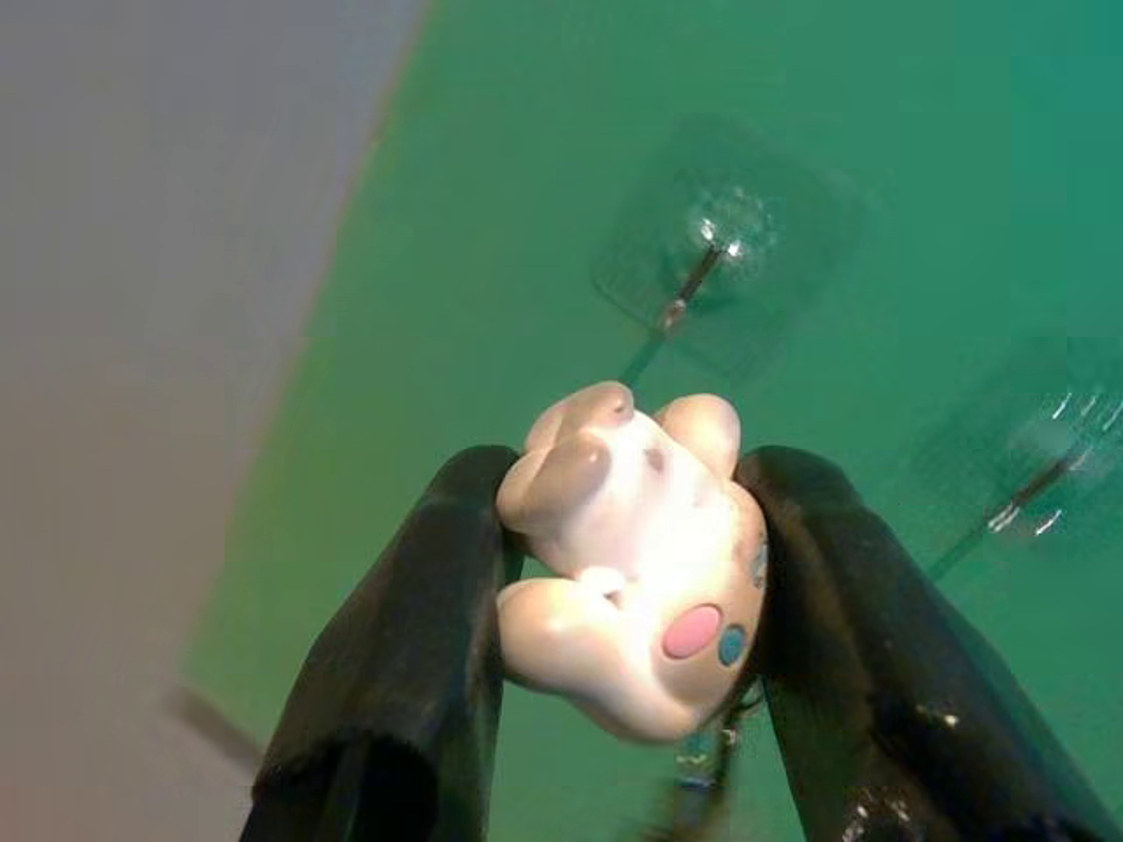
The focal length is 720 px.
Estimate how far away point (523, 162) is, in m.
0.185
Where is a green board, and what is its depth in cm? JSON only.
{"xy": [969, 114], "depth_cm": 15.3}
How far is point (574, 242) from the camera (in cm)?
19.0
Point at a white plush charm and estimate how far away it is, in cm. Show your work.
Location: (622, 499)
Edge pixels: (631, 395), (631, 739)
Size in the image = 739 - 395 = 344 px
Actual size ≈ 3.7 cm
Distance = focal length * actual size / size in the image = 720 * 3.7 / 344 = 7.7 cm
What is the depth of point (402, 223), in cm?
20.3
